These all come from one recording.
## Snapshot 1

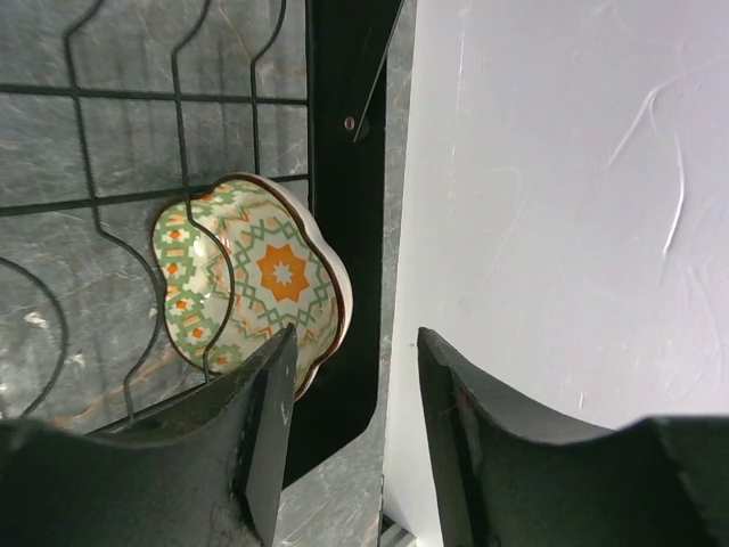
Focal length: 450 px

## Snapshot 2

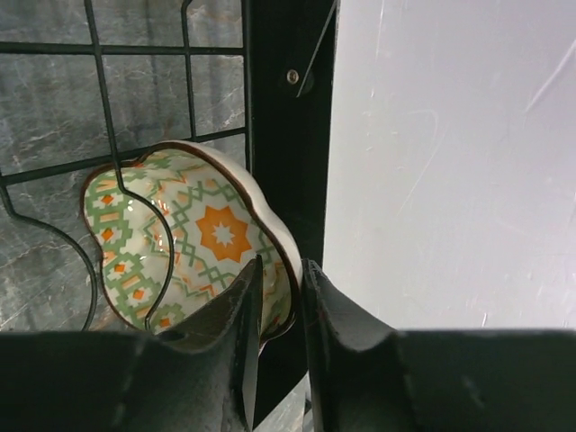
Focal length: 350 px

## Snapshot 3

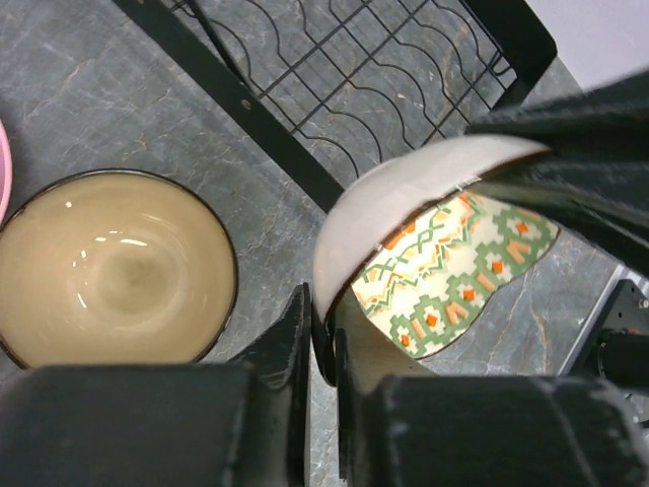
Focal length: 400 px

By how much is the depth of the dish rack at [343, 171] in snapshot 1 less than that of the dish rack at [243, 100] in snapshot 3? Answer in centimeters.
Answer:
5.7 centimeters
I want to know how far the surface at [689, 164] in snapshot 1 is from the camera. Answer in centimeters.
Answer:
about 25.8 centimeters
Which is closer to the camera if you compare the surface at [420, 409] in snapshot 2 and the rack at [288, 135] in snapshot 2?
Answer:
the surface at [420, 409] in snapshot 2
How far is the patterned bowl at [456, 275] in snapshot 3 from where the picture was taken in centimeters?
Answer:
about 16.5 centimeters
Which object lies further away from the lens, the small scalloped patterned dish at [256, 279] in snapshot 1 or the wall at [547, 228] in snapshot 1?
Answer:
the wall
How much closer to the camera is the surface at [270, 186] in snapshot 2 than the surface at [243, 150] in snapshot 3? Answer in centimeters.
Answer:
15.2 centimeters
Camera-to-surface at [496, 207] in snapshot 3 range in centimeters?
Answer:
about 15.3 centimeters
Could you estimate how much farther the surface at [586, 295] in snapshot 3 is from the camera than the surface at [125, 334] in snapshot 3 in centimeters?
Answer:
about 18.7 centimeters
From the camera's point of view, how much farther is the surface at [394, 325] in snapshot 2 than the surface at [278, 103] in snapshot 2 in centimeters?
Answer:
about 19.7 centimeters
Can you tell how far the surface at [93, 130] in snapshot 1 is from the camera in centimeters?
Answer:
about 16.4 centimeters
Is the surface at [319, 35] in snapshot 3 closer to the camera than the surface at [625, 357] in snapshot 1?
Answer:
no
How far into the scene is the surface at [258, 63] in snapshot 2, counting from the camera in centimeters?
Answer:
about 15.5 centimeters
